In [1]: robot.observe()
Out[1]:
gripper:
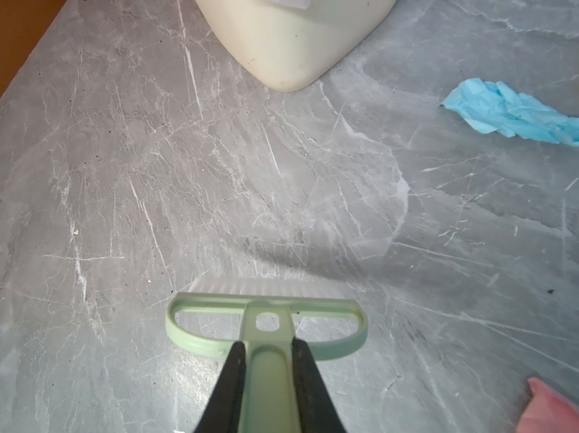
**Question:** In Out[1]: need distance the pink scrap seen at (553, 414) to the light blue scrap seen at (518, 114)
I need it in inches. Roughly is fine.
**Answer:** ~7in

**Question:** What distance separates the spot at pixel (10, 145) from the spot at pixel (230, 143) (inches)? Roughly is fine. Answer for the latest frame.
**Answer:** ~17in

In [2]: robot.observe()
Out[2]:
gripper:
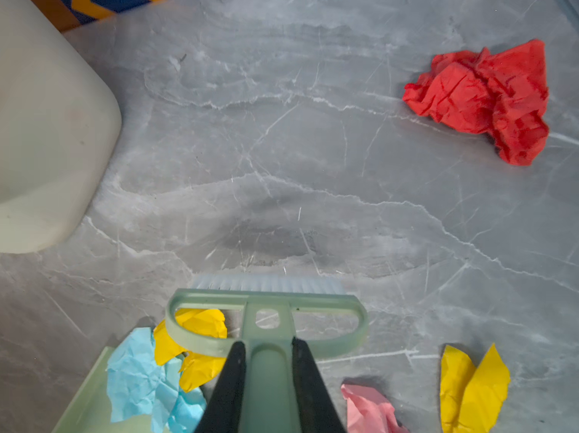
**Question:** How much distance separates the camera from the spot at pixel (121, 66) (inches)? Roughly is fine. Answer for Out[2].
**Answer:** ~11in

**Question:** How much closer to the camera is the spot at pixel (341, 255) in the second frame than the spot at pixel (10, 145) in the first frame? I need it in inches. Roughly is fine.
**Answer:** 7in

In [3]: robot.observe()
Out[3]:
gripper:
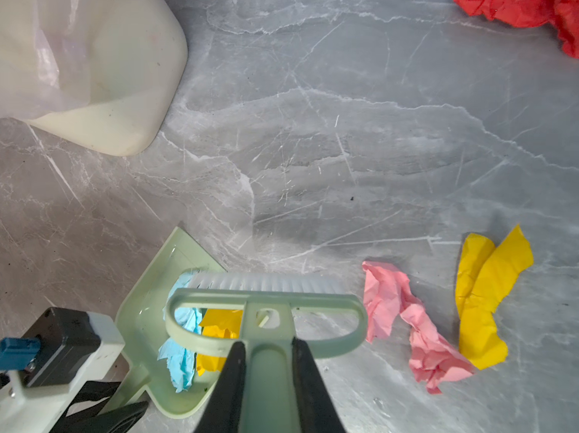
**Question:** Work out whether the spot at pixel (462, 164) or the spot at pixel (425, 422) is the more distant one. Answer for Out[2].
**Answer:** the spot at pixel (462, 164)

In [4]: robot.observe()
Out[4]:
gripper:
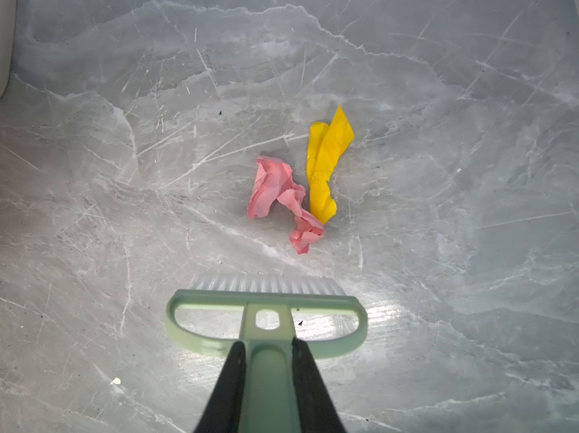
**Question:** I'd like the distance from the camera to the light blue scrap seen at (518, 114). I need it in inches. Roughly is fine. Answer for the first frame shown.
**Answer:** ~8in

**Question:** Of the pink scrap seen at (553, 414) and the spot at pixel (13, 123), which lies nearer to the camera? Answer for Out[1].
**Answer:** the pink scrap seen at (553, 414)

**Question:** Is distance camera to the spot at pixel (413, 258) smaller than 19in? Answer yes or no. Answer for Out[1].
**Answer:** yes

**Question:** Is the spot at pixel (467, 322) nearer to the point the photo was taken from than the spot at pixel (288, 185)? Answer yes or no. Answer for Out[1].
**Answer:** yes

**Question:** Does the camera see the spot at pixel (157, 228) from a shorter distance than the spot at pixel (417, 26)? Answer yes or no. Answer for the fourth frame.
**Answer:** no

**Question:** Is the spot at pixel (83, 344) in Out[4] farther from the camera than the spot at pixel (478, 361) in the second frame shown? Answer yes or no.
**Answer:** yes

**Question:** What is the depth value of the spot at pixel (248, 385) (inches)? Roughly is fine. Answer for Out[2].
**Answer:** ~3in

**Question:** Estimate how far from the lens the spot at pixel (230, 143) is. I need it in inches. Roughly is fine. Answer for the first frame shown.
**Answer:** ~11in

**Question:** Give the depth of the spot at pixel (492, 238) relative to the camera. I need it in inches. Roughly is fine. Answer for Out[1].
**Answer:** ~8in

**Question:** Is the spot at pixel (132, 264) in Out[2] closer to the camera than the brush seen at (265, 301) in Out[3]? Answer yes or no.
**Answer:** no

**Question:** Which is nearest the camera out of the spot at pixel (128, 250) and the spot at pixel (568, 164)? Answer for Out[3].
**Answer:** the spot at pixel (568, 164)

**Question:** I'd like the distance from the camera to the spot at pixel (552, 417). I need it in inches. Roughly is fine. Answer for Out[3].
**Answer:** ~7in

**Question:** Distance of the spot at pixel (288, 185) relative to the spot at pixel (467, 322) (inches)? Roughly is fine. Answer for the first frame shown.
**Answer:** ~6in

